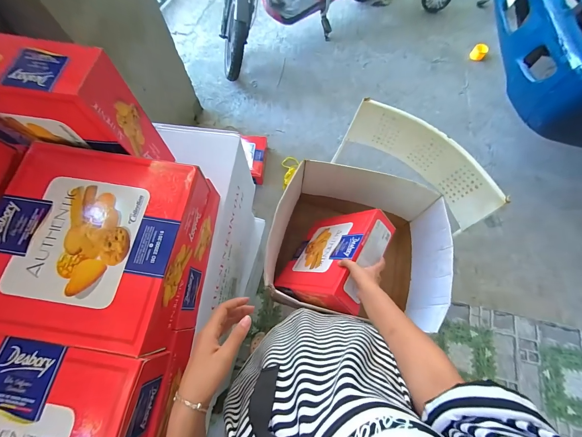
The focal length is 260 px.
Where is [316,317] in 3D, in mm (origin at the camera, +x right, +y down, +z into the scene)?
(49, 194, 513)

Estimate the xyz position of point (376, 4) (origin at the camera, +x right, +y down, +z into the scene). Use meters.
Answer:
(0.681, -1.702, 2.081)

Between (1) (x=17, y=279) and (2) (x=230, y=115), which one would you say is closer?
(1) (x=17, y=279)

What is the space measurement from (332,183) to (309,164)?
3.99 inches

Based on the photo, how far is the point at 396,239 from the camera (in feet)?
3.094

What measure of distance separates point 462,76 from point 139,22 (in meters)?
1.894

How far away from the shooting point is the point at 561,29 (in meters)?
0.960

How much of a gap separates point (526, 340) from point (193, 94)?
2179 millimetres

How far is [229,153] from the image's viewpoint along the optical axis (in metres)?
0.627

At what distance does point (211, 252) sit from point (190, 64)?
6.229 feet

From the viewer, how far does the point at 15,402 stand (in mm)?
302

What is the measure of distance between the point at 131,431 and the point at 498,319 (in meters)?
1.536

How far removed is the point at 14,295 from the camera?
33.9 centimetres

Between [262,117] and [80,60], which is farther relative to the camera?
[262,117]

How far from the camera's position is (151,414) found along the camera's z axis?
0.367 meters

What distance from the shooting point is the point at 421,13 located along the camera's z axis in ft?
6.814

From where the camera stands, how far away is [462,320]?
125.4 cm

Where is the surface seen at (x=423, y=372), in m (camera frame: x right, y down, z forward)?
(0.175, 0.202, 0.345)

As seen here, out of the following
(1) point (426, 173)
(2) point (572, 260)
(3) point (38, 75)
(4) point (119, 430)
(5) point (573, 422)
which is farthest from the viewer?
(2) point (572, 260)

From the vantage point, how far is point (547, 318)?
127.6 centimetres

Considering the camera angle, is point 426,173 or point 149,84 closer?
point 426,173

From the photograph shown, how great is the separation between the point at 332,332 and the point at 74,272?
385mm

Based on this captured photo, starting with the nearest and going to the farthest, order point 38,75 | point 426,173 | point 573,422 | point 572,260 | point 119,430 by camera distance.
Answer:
point 119,430 < point 38,75 < point 426,173 < point 573,422 < point 572,260
